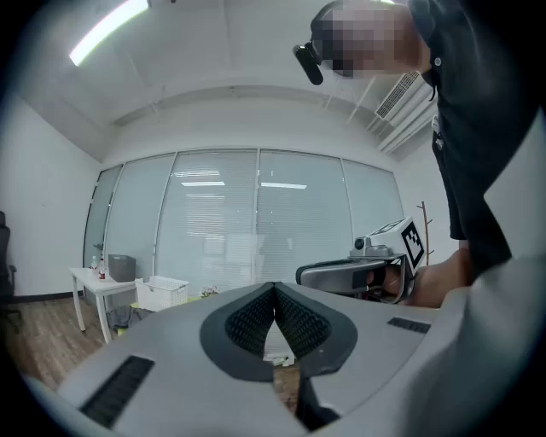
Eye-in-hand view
Distance from camera to pixel (328, 240) minus distance to the basket seen at (160, 293): what is it? A rough figure will do.
Answer: About 65 cm
Say which is more distant from the camera: pixel (171, 146) or pixel (215, 248).
Answer: Pixel (171, 146)
Distance from the basket seen at (160, 293) to pixel (230, 242)? A rough figure will do.
Answer: About 70 cm
How far away does pixel (271, 269) sit from the point where this was shot? A rough figure will do.
Answer: About 115 cm
Find the depth of pixel (348, 241). A rough figure will do.
Answer: About 125 cm
From the camera's point of view, is pixel (242, 254) more than 200 cm away? Answer yes or no.
Answer: No
What is the Euclidean distance between pixel (215, 248) and pixel (348, 241)? A rough figure will do.
Answer: About 136 cm
What distance is pixel (230, 242) from the camera at? A rough figure will do.
Answer: About 118 cm
